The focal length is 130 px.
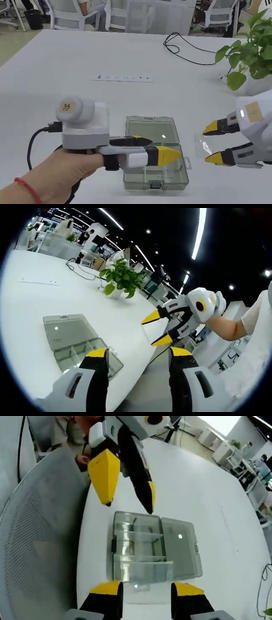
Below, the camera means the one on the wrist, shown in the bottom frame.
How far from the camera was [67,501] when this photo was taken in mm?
284

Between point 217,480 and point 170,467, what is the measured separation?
37.9 centimetres

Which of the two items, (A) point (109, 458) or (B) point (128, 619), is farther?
(B) point (128, 619)

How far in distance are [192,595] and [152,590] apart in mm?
222

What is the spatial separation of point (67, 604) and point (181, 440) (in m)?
4.068

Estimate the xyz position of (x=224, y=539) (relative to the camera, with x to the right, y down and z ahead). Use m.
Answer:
(0.360, 0.084, 0.415)

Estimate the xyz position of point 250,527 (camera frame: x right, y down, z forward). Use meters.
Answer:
(0.716, 0.048, 0.548)

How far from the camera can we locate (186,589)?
0.081 metres

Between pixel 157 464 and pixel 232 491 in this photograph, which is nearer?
pixel 157 464

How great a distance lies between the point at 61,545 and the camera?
25.2cm

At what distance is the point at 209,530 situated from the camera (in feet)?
1.351

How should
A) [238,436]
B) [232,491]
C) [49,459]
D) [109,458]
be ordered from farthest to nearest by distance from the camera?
1. [238,436]
2. [232,491]
3. [49,459]
4. [109,458]

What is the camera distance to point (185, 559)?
0.980 feet

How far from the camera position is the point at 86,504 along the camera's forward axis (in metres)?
0.331

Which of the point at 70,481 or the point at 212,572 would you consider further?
the point at 212,572

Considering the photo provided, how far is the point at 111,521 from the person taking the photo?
327mm

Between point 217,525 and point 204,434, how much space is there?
15.533ft

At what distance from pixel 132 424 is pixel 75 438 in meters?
0.809

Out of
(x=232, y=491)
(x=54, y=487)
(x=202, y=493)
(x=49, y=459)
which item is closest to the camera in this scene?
(x=49, y=459)

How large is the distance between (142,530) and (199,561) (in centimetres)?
18.0

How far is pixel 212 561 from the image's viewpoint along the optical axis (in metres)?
0.344

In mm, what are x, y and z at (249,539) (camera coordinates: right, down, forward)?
(629, 107, 485)

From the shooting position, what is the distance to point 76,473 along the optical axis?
303mm
